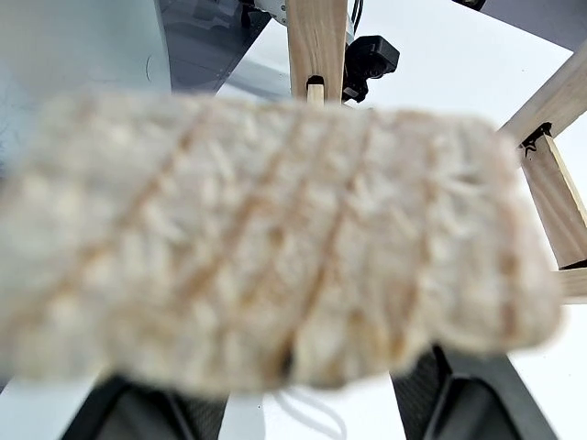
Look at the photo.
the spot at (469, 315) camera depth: 2.3 inches.
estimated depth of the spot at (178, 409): 2.2 inches.
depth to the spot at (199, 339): 2.1 inches.
